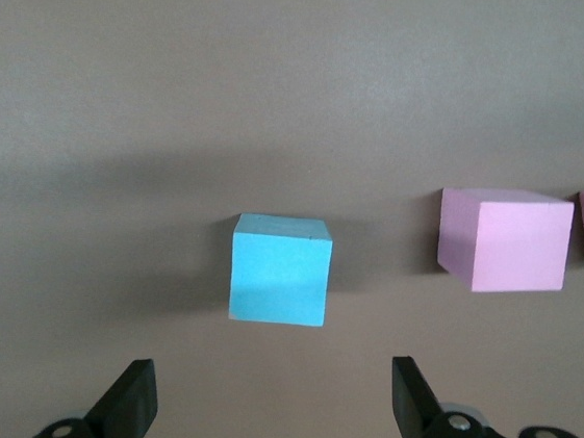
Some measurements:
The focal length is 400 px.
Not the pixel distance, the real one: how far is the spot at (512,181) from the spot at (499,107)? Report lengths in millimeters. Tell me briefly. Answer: The Euclidean distance from the spot at (512,181) to the spot at (499,107) measures 57 millimeters.
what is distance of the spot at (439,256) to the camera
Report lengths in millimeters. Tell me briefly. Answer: Looking through the camera, the spot at (439,256) is about 308 millimeters away.
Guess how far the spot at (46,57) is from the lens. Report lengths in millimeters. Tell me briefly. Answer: The camera is separated from the spot at (46,57) by 277 millimeters.
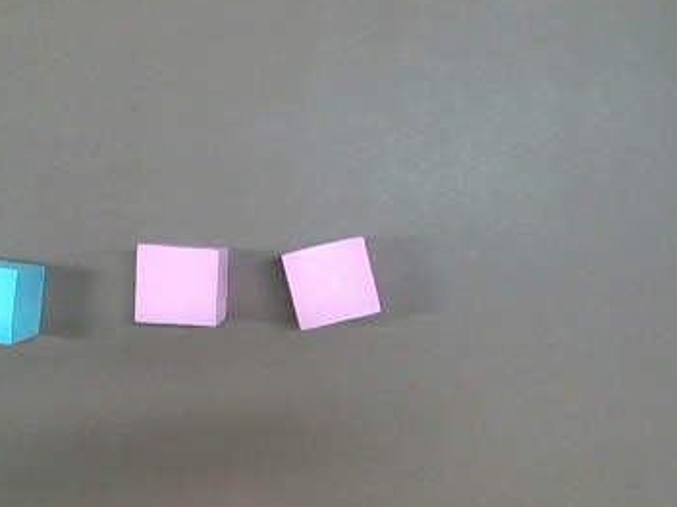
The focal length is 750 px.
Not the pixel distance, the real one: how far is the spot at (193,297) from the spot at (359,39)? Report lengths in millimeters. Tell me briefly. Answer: The Euclidean distance from the spot at (193,297) to the spot at (359,39) measures 247 millimeters.
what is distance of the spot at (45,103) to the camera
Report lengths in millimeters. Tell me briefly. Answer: Looking through the camera, the spot at (45,103) is about 613 millimeters away.
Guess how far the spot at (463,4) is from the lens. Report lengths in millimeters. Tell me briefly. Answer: The camera is separated from the spot at (463,4) by 614 millimeters.
